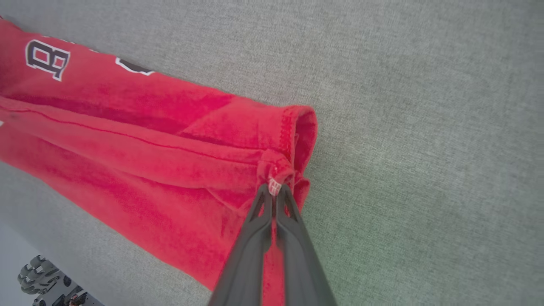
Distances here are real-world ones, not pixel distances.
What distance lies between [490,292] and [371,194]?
8.0 cm

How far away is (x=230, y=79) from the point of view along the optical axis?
146 millimetres

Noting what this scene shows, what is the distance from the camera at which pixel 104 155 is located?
0.461 feet

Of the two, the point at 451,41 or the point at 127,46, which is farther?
the point at 127,46

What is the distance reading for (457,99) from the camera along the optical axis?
118mm

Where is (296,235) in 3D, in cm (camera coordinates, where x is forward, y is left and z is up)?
(6.8, -0.8, -2.7)

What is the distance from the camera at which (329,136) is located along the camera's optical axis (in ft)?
0.426

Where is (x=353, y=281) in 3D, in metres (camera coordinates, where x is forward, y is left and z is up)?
(0.121, -0.048, -0.075)

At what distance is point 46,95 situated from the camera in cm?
16.4

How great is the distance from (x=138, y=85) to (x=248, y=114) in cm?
9.0

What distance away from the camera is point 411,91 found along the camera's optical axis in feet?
0.405

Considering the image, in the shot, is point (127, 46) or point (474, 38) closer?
point (474, 38)

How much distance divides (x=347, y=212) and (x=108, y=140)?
16.1 centimetres

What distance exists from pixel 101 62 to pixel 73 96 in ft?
0.120

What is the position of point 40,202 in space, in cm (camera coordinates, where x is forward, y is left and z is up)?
(19.1, 22.3, -4.8)

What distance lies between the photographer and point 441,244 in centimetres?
11.3

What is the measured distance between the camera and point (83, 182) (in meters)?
0.156

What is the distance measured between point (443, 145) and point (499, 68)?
5.8 cm

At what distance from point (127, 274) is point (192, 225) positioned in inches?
3.38

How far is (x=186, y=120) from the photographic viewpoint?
139 mm

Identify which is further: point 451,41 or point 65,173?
point 65,173
